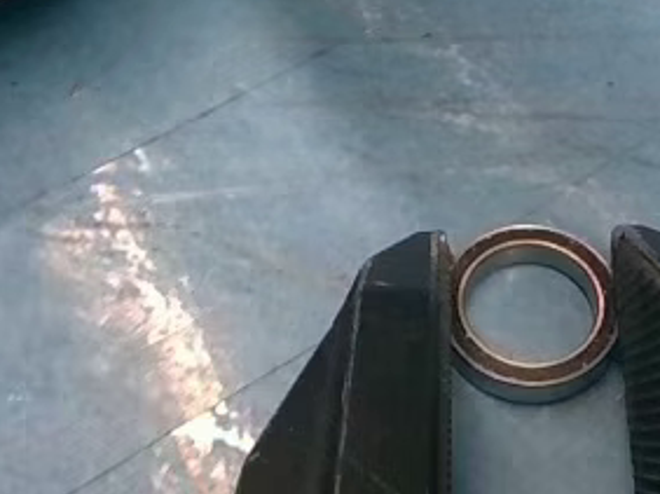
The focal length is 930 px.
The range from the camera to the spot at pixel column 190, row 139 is 11.8 cm.
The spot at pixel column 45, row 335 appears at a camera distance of 10.8 cm.
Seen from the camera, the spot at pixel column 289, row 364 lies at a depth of 10.4 cm.
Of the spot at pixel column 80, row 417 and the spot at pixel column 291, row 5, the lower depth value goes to the spot at pixel column 80, row 417.
